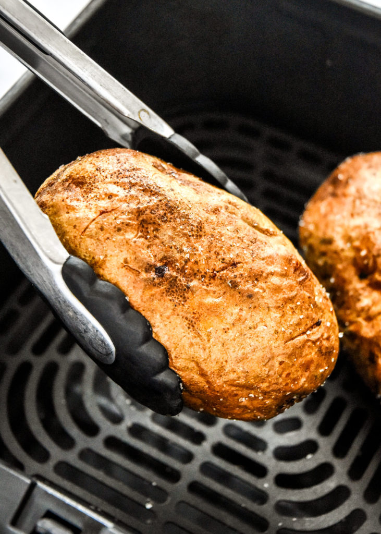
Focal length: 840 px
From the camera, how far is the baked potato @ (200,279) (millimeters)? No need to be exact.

298 mm

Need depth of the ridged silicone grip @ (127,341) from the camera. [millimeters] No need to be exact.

286 mm

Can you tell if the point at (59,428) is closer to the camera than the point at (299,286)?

No

